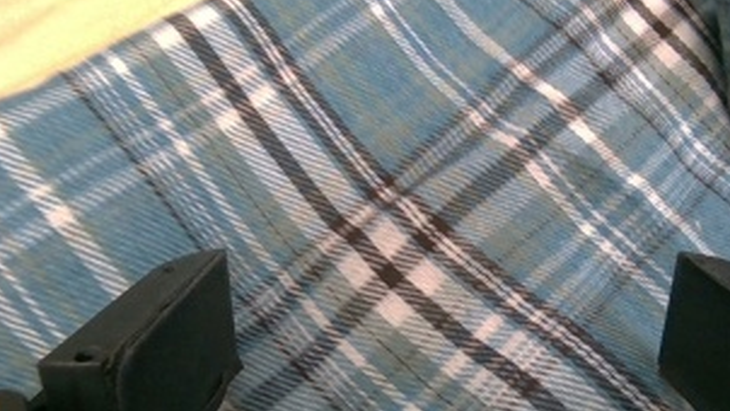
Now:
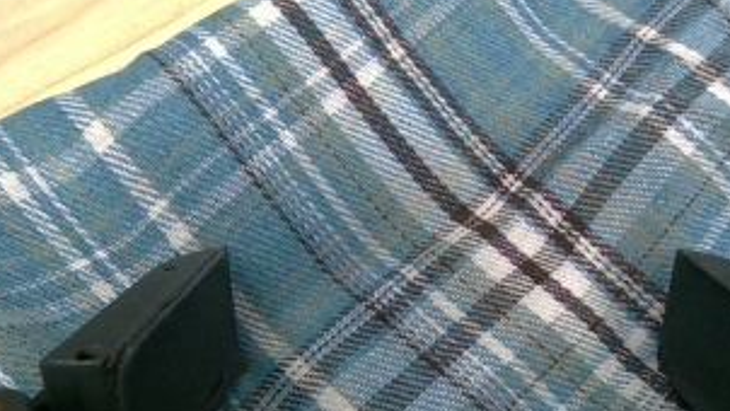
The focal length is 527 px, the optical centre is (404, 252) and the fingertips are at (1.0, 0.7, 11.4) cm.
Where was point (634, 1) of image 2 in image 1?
[514, 39]
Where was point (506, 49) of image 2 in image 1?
[395, 76]
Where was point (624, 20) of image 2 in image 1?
[504, 56]
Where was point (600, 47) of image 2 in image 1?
[481, 79]
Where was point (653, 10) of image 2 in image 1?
[530, 50]
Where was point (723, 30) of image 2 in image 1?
[588, 73]
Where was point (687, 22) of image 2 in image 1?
[556, 65]
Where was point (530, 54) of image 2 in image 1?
[418, 81]
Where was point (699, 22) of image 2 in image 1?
[567, 65]
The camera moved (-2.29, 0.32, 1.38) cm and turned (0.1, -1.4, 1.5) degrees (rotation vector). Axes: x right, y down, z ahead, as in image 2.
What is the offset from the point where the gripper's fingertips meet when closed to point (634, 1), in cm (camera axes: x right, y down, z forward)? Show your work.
Match in image 1: (514, 39)
Lens distortion: small
With the camera's turn undone = (514, 39) rotated by (-0.1, 1.4, -1.5) degrees = (522, 36)
Disparity in x = 522 - 634 = -112 px
Pixels from centre = 522 - 404 = 118 px
Depth = (focal length * move right - pixels from centre * move ahead) / disparity = (527 * (-2.29) - 118 * 1.38) / (-112) = (-1206.83 - 162.84) / (-112) = -1369.67 / (-112) = 12.2 cm
Right of the camera = (x - centre x) * depth / focal length = (634 - 404) * 12.2 / 527 = 5.3 cm
Down from the camera = (y - centre y) * depth / focal length = (1 - 252) * 12.2 / 527 = -5.8 cm
From the fingertips = (right, down, depth) - fingertips = (5.3, -5.8, 12.2) - (1.0, 0.7, 11.4) = (4.3, -6.5, 0.8) cm
Would closing now pinch that exact spot? no
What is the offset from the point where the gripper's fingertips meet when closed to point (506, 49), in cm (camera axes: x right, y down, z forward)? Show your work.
Match in image 1: (395, 76)
Lens distortion: small
With the camera's turn undone = (395, 76) rotated by (-0.1, 1.4, -1.5) degrees = (403, 77)
Disparity in x = 403 - 506 = -103 px
Pixels from centre = 403 - 404 = -1 px
Depth = (focal length * move right - pixels from centre * move ahead) / disparity = (527 * (-2.29) - (-1) * 1.38) / (-103) = (-1206.83 - (-1.38)) / (-103) = -1205.45 / (-103) = 11.7 cm
Right of the camera = (x - centre x) * depth / focal length = (506 - 404) * 11.7 / 527 = 2.3 cm
Down from the camera = (y - centre y) * depth / focal length = (49 - 252) * 11.7 / 527 = -4.5 cm
From the fingertips = (right, down, depth) - fingertips = (2.3, -4.5, 11.7) - (1.0, 0.7, 11.4) = (1.3, -5.2, 0.3) cm
Would closing now pinch that exact spot? no
